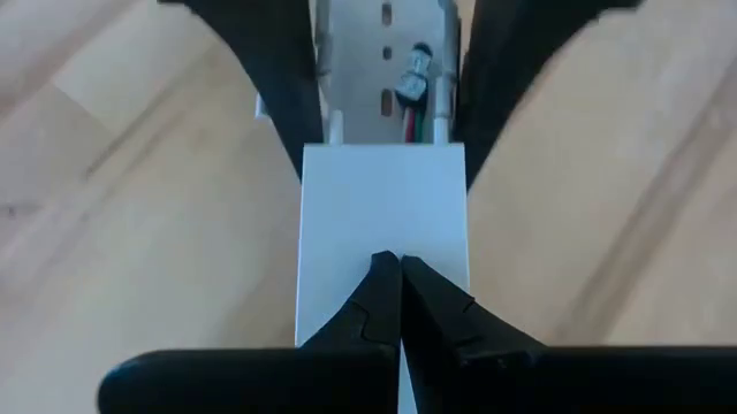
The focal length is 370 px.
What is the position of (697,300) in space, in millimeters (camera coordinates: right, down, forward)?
(132, 37, 147)

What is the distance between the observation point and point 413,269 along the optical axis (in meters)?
0.091

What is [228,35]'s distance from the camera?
0.081m

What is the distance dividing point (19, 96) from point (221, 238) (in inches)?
4.22

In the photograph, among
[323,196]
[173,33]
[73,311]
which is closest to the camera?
[323,196]

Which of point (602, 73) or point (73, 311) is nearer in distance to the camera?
point (73, 311)

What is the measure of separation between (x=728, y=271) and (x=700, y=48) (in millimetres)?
100

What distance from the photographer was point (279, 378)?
3.4 cm

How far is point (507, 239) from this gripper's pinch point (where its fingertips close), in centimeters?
6.1

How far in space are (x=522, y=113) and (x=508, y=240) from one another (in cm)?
5.6

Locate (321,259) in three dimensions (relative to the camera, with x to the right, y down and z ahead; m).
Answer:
(-0.012, 0.014, 0.098)

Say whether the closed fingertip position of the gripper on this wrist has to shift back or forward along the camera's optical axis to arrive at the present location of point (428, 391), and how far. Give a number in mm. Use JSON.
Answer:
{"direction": "back", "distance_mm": 36}

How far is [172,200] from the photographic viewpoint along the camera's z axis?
0.149 meters

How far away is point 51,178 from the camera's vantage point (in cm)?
14.9

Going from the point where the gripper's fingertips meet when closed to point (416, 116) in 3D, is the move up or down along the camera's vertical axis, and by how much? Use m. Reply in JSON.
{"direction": "up", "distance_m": 0.046}

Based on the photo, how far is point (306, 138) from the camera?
103 millimetres

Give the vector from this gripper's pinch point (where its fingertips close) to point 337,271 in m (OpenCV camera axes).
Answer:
(-0.018, -0.002, -0.011)

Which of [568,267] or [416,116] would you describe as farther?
[568,267]

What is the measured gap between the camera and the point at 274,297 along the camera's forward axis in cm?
14.3

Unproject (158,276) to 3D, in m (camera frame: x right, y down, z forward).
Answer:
(-0.081, 0.027, 0.143)

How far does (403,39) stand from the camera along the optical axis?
11.3cm

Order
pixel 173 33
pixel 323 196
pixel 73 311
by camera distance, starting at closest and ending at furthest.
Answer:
pixel 323 196, pixel 73 311, pixel 173 33

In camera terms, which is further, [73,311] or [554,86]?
[554,86]

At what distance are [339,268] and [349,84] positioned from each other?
55mm

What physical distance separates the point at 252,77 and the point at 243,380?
7.6 cm

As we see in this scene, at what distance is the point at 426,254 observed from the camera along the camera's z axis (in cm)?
10.0

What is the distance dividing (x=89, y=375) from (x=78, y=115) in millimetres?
104
